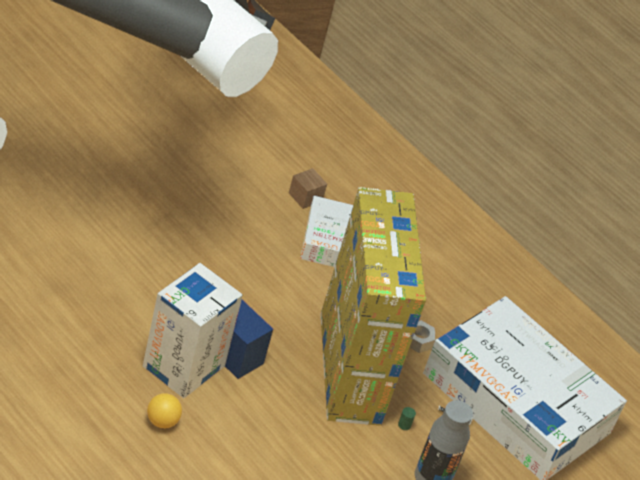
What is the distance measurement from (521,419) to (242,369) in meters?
0.32

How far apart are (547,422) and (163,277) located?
478 millimetres

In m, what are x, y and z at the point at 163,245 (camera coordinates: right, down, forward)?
(-0.187, 0.007, 2.172)

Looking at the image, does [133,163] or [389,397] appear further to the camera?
[133,163]

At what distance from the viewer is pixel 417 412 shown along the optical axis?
2068mm

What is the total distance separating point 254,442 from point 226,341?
0.382 feet

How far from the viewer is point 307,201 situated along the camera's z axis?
225.8 cm

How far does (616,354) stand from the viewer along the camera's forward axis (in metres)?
2.20

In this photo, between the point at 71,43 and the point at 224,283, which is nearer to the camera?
the point at 224,283

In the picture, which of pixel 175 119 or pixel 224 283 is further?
pixel 175 119

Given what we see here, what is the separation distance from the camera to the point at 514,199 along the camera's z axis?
356.2 cm

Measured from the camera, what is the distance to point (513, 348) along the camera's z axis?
208.5 cm

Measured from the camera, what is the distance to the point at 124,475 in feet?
6.31

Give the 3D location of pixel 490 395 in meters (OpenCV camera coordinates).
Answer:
(0.191, 0.174, 2.038)

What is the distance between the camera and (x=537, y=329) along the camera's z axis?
2114mm

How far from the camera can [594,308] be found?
11.129 ft

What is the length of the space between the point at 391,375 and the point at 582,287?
150.5 centimetres
